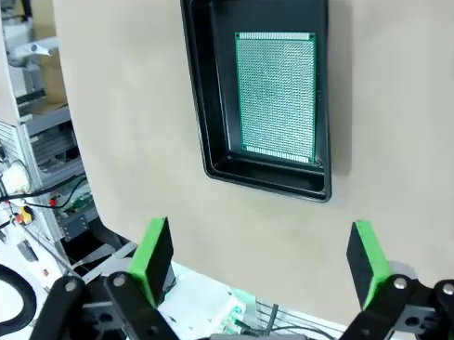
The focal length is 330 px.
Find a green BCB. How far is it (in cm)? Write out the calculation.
Location: (276, 97)
Edges: (275, 32), (275, 156)
Size in pixels = 156 − 32 = 124 px
True size ≈ 11.8 cm
Depth = focal length × true size ÷ size in pixels = 330 × 11.8 ÷ 124 = 31.4 cm
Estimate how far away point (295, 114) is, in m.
0.30
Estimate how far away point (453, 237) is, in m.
0.26
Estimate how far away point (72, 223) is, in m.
1.47
